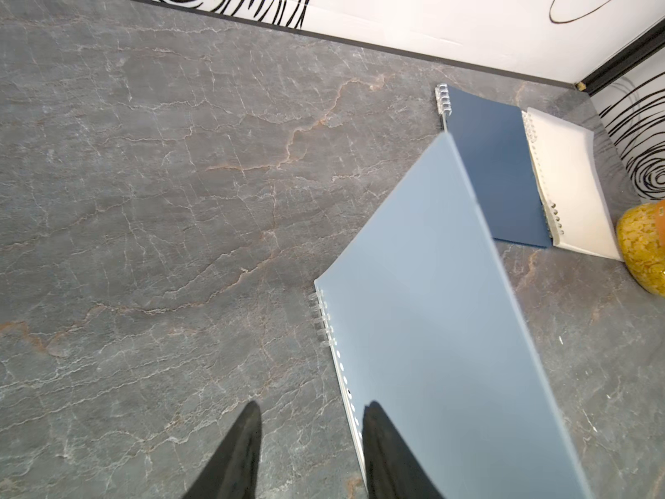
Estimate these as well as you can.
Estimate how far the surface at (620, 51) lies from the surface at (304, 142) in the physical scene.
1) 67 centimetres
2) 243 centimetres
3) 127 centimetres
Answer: 1)
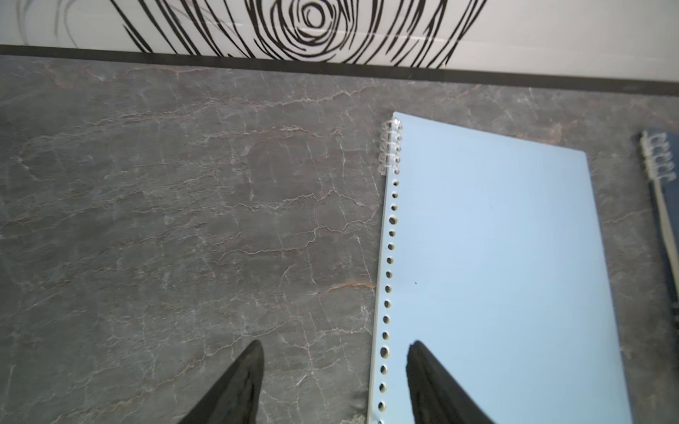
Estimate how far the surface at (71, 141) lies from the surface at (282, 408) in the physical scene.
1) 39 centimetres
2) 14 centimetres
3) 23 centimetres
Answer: 3)
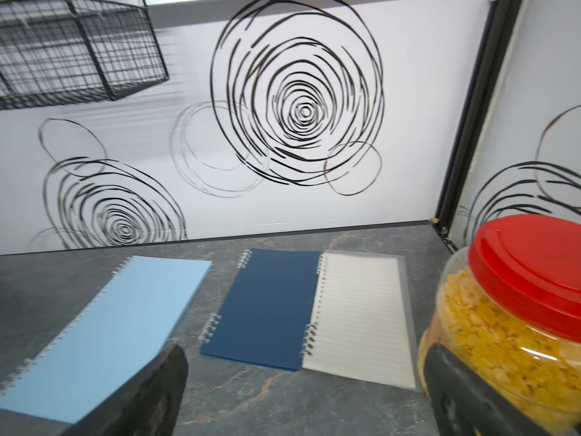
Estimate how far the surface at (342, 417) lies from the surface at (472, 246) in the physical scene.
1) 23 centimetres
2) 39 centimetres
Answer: 1)
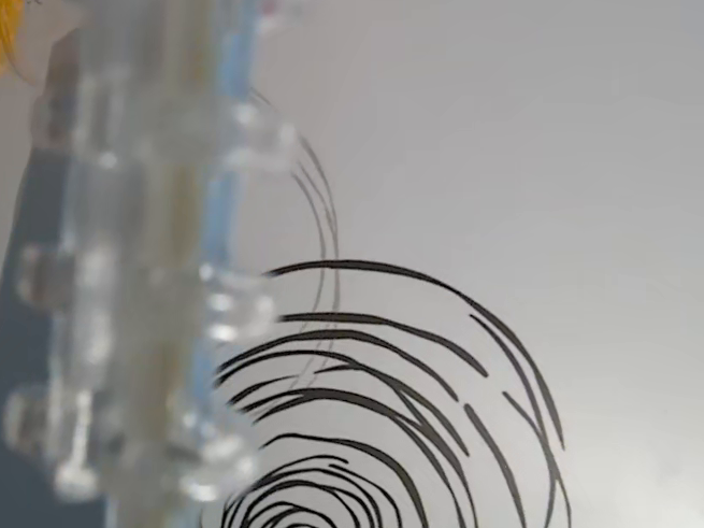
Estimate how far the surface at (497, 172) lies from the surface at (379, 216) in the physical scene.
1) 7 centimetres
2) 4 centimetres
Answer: 1)
